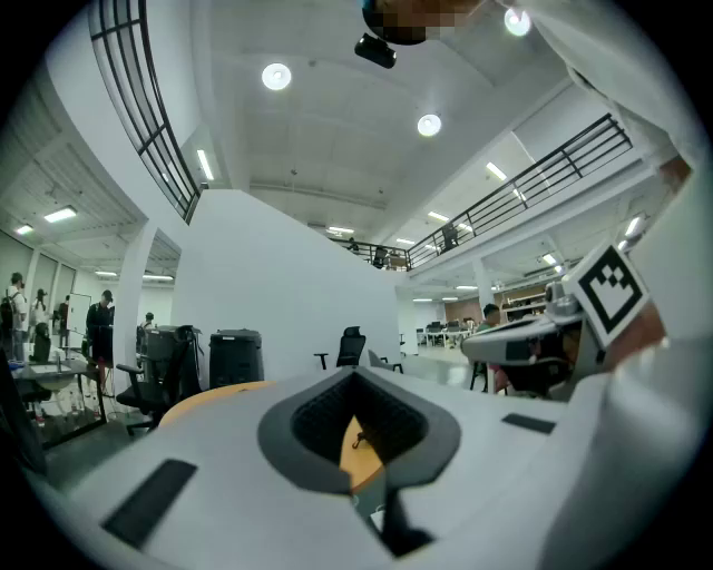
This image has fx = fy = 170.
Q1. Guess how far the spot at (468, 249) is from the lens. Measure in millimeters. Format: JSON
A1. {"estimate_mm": 3159}

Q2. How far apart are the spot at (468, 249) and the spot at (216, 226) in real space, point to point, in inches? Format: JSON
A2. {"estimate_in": 183.1}

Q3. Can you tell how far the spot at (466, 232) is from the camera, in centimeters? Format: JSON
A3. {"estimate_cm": 350.6}

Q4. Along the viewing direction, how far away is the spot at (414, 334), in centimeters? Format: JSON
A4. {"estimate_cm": 527.6}

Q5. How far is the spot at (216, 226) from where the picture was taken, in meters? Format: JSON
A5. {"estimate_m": 2.043}

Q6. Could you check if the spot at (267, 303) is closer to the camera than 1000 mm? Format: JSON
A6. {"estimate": false}

